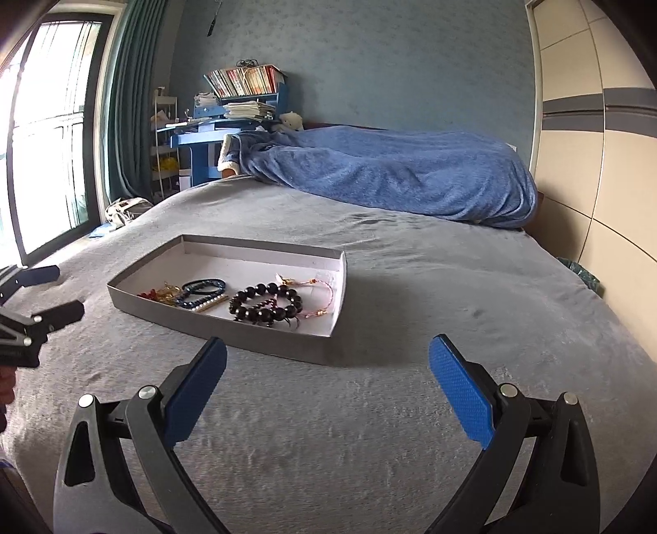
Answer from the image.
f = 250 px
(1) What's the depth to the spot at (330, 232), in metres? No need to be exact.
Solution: 0.56 metres
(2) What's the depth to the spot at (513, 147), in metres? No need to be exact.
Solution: 1.32 metres
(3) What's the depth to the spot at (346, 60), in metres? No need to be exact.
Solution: 1.34 metres
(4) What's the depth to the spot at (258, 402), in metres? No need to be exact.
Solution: 0.18 metres
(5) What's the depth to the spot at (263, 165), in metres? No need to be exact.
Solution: 1.01 metres
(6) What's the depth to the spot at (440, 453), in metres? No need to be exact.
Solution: 0.14 metres
